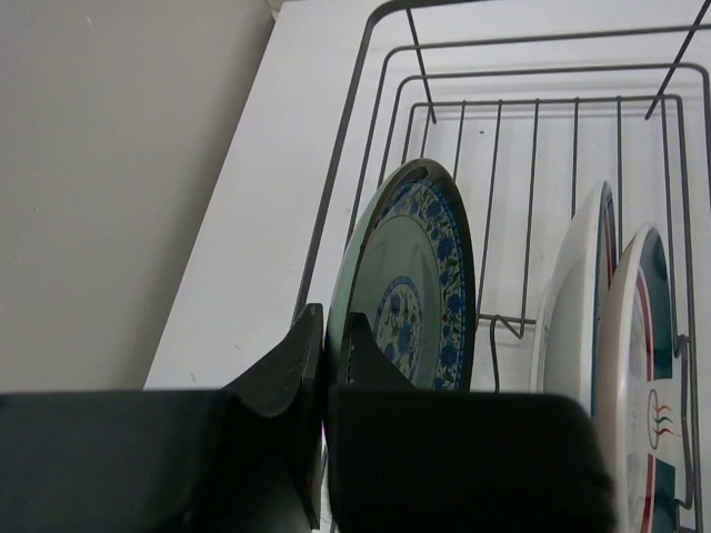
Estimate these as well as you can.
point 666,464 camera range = 10.2in.
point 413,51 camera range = 17.4in.
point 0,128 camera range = 11.1in.
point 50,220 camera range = 12.6in.
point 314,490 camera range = 3.8in.
